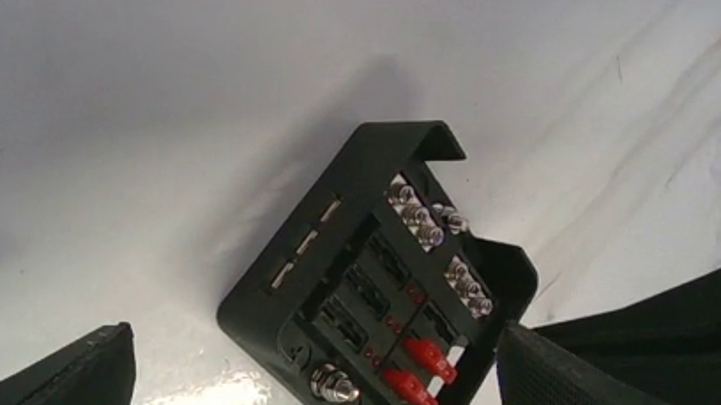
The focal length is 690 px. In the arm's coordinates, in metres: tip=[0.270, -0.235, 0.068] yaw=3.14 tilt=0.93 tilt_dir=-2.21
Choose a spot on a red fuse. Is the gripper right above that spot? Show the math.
Red fuse: at (403, 381)
Going straight down, the gripper lands at: (152, 282)
Error right in the image ≈ 0.069 m
Error up in the image ≈ -0.037 m
Image right, in the arm's axes = (cos(yaw), sin(yaw)) = (cos(3.14), sin(3.14)) = (-1.000, 0.002)
Image up, in the arm's axes = (-sin(yaw), cos(yaw)) = (-0.002, -1.000)
Move = error right · image right + error up · image up = 0.069 · (-1.000, 0.002) + (-0.037) · (-0.002, -1.000) = (-0.069, 0.037) m
Target = tip + move = (0.270, -0.235) + (-0.069, 0.037) = (0.201, -0.198) m
Distance to move = √((-0.069)² + 0.037²) = 0.078 m
Lined up (within 0.02 m)? 0.078 ≥ 0.02, so no
